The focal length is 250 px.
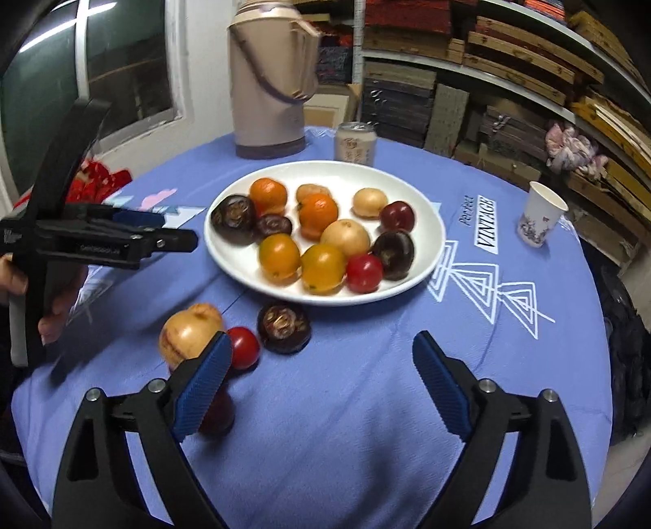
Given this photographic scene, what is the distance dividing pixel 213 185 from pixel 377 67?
47.60 inches

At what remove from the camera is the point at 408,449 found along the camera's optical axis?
126 millimetres

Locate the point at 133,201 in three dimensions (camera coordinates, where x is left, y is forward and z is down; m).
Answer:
(0.349, 0.353, -0.122)

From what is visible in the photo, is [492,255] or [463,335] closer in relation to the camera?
[463,335]

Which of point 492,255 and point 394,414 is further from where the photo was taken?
point 492,255

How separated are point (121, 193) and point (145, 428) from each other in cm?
51.7

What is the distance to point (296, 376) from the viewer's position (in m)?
0.167

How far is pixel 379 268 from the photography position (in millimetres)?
197

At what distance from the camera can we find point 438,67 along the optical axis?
82.1 centimetres

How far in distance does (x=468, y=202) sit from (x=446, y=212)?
0.069 metres

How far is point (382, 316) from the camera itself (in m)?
0.205

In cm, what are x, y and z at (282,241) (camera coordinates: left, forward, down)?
(3.2, 20.1, -2.1)

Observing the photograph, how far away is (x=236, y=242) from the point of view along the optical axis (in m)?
0.246

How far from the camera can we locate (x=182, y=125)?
3.570 ft

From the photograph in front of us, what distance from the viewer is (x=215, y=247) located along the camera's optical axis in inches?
8.41

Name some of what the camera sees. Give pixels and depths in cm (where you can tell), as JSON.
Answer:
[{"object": "drink can", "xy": [355, 142], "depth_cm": 32.7}, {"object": "tall beige thermos", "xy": [270, 77], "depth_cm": 34.1}, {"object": "white plate", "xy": [423, 212], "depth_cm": 27.6}, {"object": "paper cup", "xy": [541, 219]}]

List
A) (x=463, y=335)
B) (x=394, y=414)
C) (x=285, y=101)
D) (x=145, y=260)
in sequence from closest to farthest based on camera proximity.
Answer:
(x=394, y=414) < (x=463, y=335) < (x=145, y=260) < (x=285, y=101)
